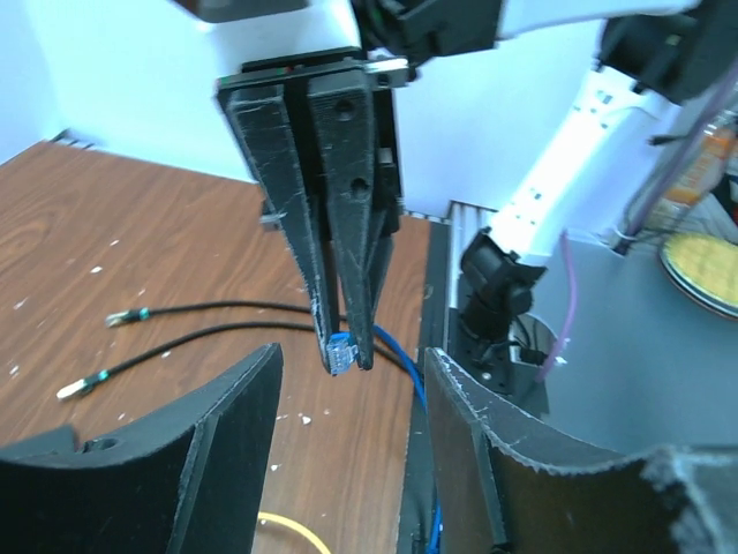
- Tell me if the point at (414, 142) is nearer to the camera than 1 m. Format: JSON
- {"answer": true}
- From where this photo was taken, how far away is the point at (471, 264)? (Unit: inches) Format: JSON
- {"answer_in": 20.4}
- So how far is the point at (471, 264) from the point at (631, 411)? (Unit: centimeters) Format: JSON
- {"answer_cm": 26.4}
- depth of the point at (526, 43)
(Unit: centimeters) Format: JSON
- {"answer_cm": 62.7}
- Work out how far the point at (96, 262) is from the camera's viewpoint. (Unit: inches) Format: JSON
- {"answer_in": 23.4}
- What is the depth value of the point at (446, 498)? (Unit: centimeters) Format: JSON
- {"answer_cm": 10.0}
